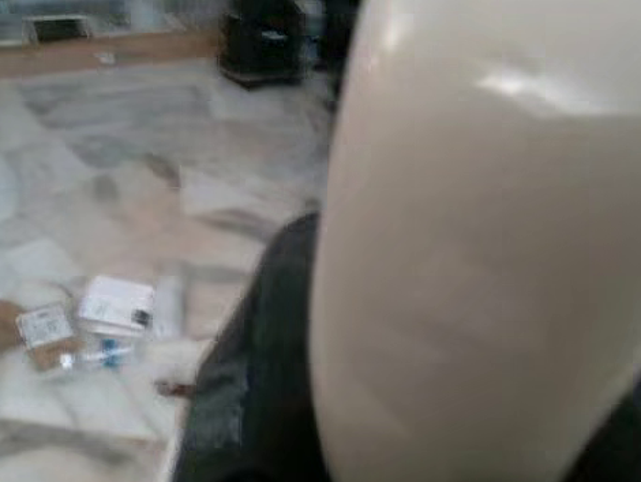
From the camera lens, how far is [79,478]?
0.841m

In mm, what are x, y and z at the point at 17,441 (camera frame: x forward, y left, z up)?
(881, 483, -319)

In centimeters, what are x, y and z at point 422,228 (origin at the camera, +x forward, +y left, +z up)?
(6.5, -1.2, 0.1)

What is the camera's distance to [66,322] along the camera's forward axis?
1.031 m

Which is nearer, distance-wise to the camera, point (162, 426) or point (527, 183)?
point (527, 183)

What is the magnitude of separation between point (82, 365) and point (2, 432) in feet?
0.519

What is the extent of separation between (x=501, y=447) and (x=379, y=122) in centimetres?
4.7

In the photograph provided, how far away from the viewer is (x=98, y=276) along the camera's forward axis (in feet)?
3.899

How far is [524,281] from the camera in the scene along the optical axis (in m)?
0.063

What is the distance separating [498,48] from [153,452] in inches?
36.89

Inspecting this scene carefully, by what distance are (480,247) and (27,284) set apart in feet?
4.133

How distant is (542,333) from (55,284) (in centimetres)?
123.9

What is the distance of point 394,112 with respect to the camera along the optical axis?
0.215 feet

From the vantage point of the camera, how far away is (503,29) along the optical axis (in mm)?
60

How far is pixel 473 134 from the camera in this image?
0.060 meters

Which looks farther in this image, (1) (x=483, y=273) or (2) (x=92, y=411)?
(2) (x=92, y=411)

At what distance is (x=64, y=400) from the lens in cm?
94.0

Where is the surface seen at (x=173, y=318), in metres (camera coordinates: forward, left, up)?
(1.095, 0.289, -0.153)

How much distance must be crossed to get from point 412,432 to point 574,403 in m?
0.022

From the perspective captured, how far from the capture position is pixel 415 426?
76 millimetres

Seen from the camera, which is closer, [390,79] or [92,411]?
[390,79]
